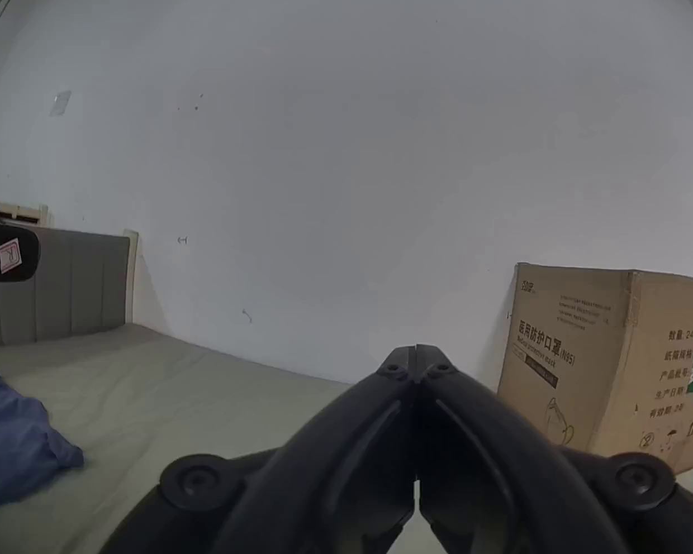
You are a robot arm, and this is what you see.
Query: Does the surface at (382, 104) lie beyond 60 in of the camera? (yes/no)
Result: no
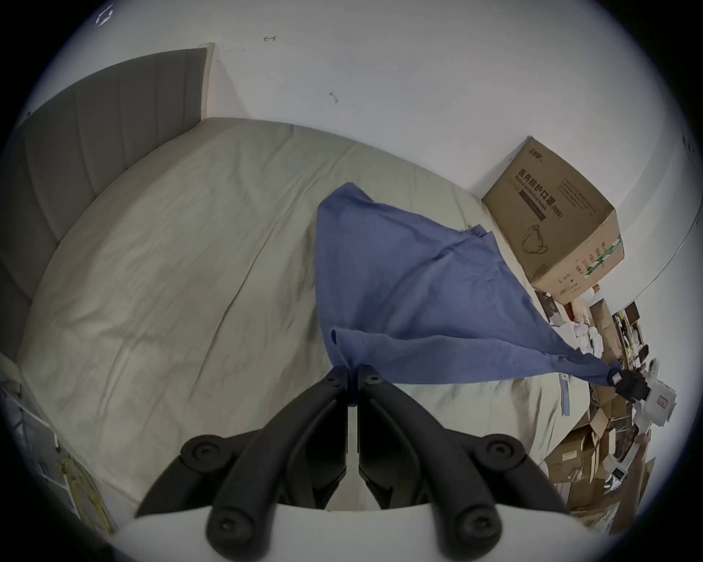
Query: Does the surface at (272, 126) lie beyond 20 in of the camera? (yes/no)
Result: yes
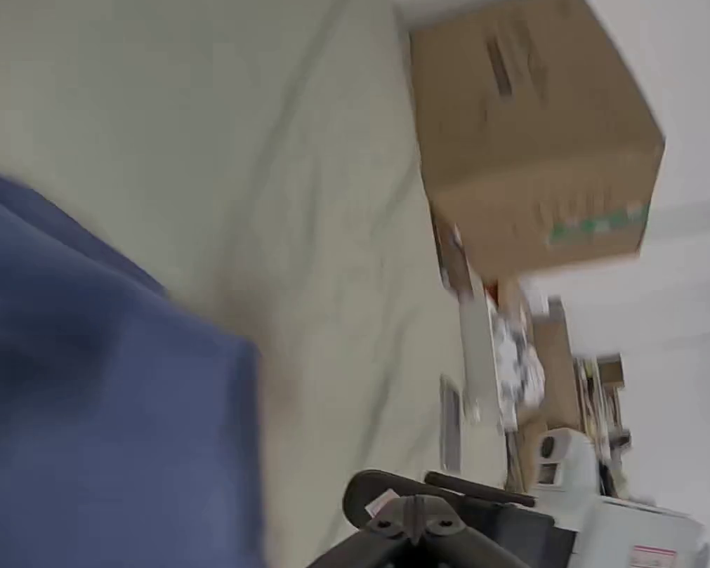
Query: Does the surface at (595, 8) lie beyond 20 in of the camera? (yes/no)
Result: yes
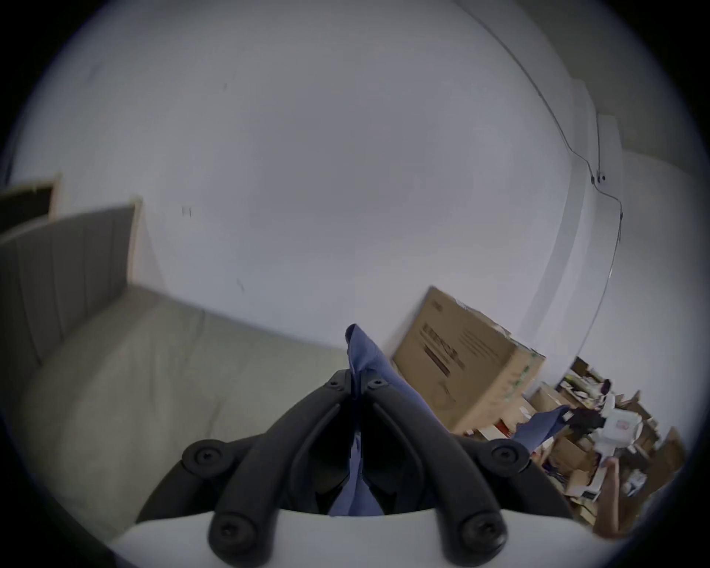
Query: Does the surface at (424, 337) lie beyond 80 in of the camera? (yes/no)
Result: no
